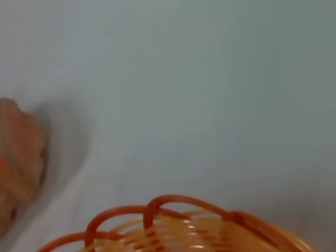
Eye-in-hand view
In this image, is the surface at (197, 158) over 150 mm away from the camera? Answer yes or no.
yes
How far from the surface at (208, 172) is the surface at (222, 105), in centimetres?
approx 3.4 cm
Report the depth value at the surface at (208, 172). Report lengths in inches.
I'd say 11.6 in.
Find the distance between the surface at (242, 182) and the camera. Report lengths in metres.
Depth: 0.281 m.
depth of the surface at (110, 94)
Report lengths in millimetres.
349 mm from the camera.
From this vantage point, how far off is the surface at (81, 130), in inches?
13.9 in, roughly.
